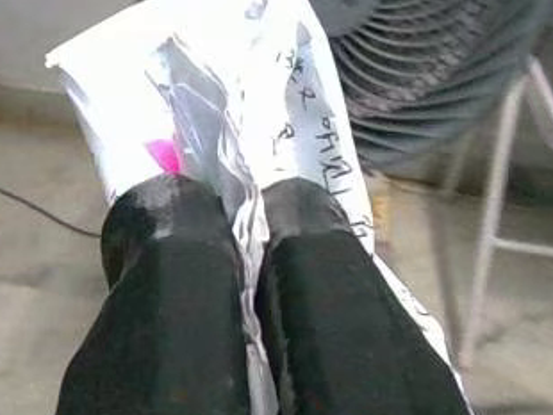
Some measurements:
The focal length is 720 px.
Distance (the point at (498, 349), the point at (223, 235)) (centimetres)	105
the point at (223, 235) compared to the point at (373, 155), nearer	point at (223, 235)
the point at (320, 48) depth (centimetres)	11
the point at (498, 349) camera distance (centimetres)	107
nearer the camera, the point at (550, 8) or the point at (297, 177)	point at (297, 177)
straight-line distance the point at (214, 173) to the point at (373, 155) (centimetres)	40
